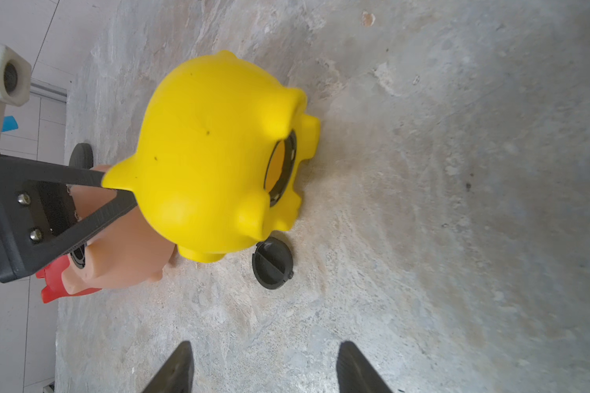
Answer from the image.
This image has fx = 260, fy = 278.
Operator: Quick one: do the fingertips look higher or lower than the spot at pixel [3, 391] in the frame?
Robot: Higher.
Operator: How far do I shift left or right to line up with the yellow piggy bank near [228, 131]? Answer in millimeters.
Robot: 18 mm to the left.
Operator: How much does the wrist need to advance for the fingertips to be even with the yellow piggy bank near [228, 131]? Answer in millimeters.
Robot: Approx. 60 mm.
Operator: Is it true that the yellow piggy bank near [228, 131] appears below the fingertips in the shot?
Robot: No.
